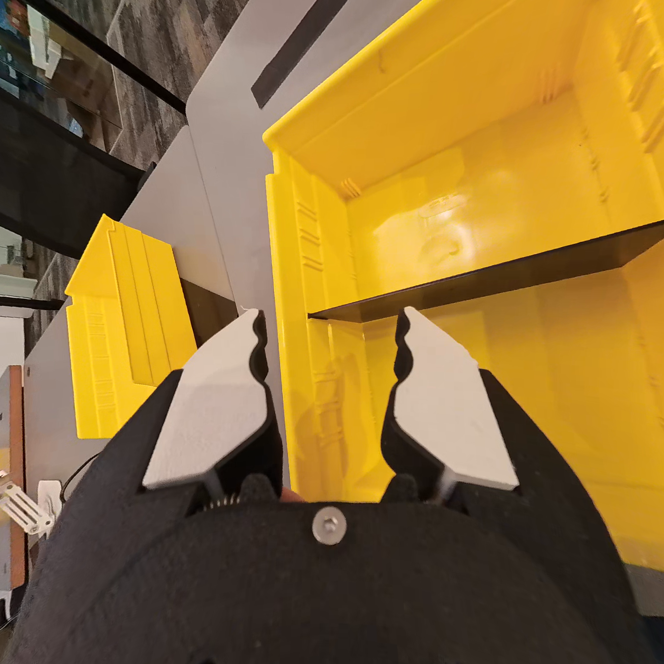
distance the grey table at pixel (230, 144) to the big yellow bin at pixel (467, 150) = 0.349 meters
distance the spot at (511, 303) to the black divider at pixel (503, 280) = 0.040 meters
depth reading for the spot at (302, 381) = 0.198 meters
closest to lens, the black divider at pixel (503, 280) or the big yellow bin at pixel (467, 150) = The black divider
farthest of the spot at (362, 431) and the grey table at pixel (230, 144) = The grey table at pixel (230, 144)
